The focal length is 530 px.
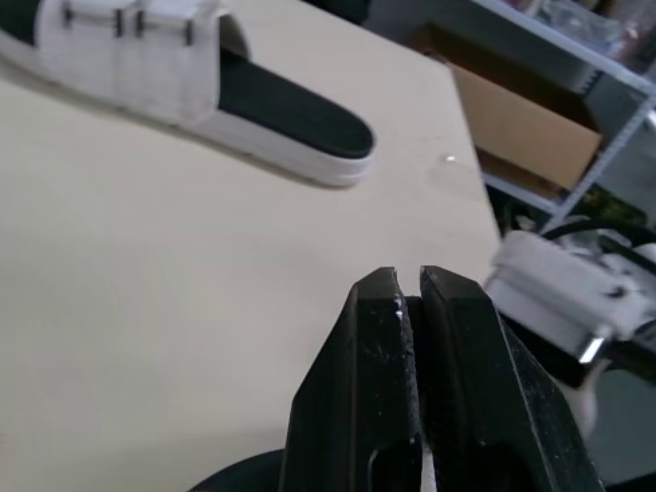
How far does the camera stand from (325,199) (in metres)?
0.368

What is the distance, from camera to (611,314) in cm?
14.8

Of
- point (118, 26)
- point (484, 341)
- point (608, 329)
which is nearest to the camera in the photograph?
point (484, 341)

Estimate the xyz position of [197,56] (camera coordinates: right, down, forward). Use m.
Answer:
(-0.079, -0.115, 0.325)

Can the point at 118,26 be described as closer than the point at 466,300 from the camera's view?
No

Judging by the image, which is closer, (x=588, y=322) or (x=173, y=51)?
(x=588, y=322)

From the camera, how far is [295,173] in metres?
0.373

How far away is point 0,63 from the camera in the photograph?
1.121ft

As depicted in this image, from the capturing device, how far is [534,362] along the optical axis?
0.233ft

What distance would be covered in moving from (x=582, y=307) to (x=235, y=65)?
1.051 feet

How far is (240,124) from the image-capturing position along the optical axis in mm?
350

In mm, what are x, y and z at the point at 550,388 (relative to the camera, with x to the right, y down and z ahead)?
(29, 18, 67)

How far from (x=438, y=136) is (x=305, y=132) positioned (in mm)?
192

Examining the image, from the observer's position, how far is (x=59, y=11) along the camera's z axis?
0.315 metres

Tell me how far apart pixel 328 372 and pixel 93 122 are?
12.50 inches

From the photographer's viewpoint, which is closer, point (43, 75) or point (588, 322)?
point (588, 322)

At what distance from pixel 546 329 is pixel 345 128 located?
0.267 meters

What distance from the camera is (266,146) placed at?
0.359 metres

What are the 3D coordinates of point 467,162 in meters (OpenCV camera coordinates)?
(0.133, -0.079, 0.496)

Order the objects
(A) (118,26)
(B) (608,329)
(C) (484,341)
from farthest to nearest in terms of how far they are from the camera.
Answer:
(A) (118,26) > (B) (608,329) > (C) (484,341)

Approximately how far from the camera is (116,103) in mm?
336

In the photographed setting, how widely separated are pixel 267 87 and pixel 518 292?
0.924 feet
